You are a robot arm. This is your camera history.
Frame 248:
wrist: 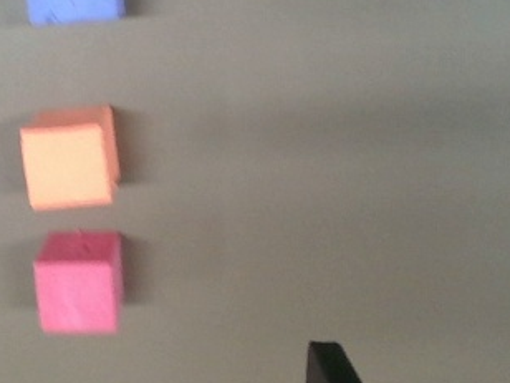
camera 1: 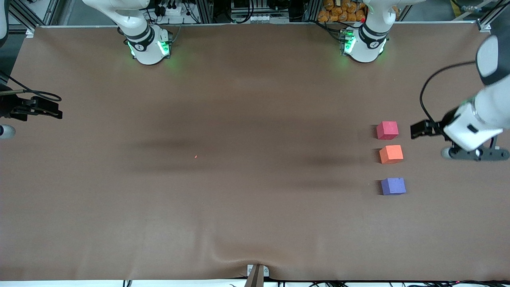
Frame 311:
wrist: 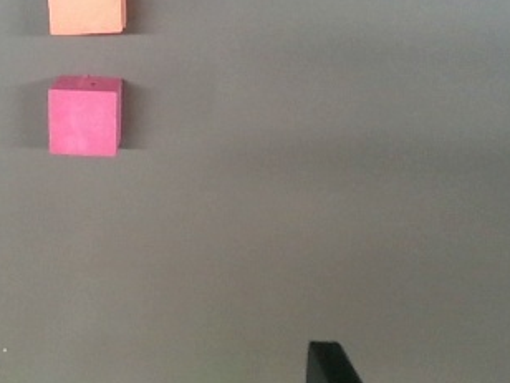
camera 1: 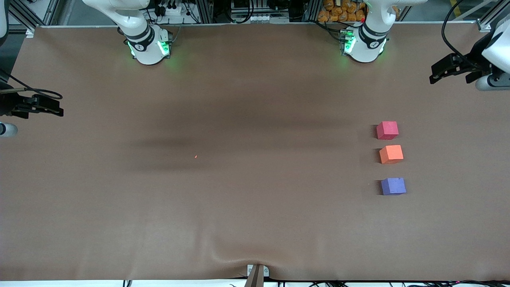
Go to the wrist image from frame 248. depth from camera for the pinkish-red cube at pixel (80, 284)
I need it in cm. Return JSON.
{"value_cm": 48.9}

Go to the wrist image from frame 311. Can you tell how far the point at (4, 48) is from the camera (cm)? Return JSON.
{"value_cm": 56.4}

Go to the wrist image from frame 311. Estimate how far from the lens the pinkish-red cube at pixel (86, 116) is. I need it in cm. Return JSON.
{"value_cm": 53.9}

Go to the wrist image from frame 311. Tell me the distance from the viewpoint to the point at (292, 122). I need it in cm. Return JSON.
{"value_cm": 62.8}

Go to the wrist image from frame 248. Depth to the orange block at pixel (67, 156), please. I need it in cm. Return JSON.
{"value_cm": 44.9}

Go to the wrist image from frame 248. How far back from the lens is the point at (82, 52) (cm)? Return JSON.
{"value_cm": 48.5}

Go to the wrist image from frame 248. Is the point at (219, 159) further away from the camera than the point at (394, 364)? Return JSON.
{"value": false}

